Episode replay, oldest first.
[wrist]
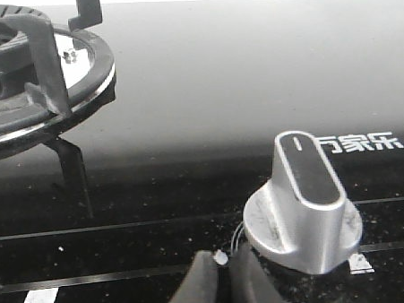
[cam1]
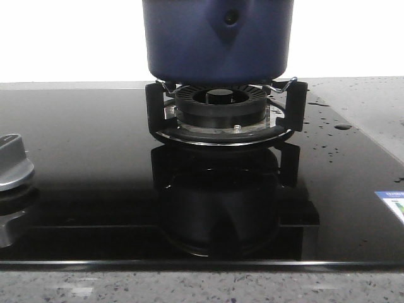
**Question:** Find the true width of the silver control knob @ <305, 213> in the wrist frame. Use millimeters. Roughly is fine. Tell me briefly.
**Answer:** 38 mm

